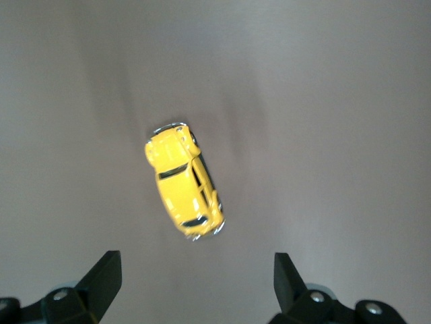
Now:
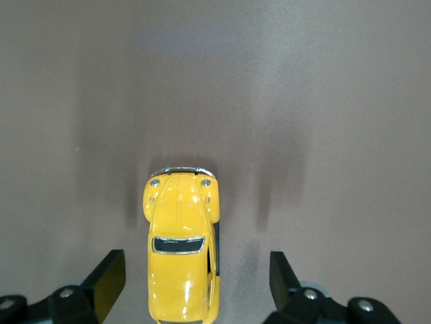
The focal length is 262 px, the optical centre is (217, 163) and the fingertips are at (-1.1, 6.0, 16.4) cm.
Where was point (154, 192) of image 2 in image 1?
[151, 147]
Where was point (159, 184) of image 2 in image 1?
[153, 141]
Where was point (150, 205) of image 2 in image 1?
[151, 156]
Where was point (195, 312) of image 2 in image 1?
[202, 210]
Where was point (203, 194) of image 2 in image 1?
[179, 136]
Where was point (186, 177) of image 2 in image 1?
[168, 131]
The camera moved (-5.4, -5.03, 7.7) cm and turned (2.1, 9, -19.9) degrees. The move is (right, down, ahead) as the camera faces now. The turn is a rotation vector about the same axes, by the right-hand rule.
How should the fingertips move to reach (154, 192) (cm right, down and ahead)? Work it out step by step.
Match in image 1: (151, 147)
Lens distortion: small
Corrected for the turn = (151, 147) rotated by (-2.1, -9, 19.9) degrees = (115, 126)
Parallax in y = 126 - 192 = -66 px
Pixels from centre = 126 - 163 = -37 px
Depth = (focal length · move down - pixels from centre · move ahead) / parallax = (262 · (-5.03) - (-37) · 7.7) / (-66) = (-1317.86 - (-284.9)) / (-66) = -1032.96 / (-66) = 15.7 cm
Right of the camera = (x - centre x) · depth / focal length = (154 - 217) · 15.7 / 262 = -3.8 cm
Down from the camera = (y - centre y) · depth / focal length = (192 - 163) · 15.7 / 262 = 1.7 cm
From the fingertips = (right, down, depth) - fingertips = (-3.8, 1.7, 15.7) - (-1.1, 6.0, 16.4) = (-2.7, -4.3, -0.7) cm
Is that point where the fingertips would close? no
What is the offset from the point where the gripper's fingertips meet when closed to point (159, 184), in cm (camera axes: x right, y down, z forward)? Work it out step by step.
Match in image 1: (153, 141)
Lens distortion: small
Corrected for the turn = (153, 141) rotated by (-2.1, -9, 19.9) degrees = (119, 121)
Parallax in y = 121 - 184 = -63 px
Pixels from centre = 121 - 163 = -42 px
Depth = (focal length · move down - pixels from centre · move ahead) / parallax = (262 · (-5.03) - (-42) · 7.7) / (-63) = (-1317.86 - (-323.4)) / (-63) = -994.46 / (-63) = 15.8 cm
Right of the camera = (x - centre x) · depth / focal length = (159 - 217) · 15.8 / 262 = -3.5 cm
Down from the camera = (y - centre y) · depth / focal length = (184 - 163) · 15.8 / 262 = 1.3 cm
From the fingertips = (right, down, depth) - fingertips = (-3.5, 1.3, 15.8) - (-1.1, 6.0, 16.4) = (-2.4, -4.7, -0.6) cm
Is that point where the fingertips would close? no
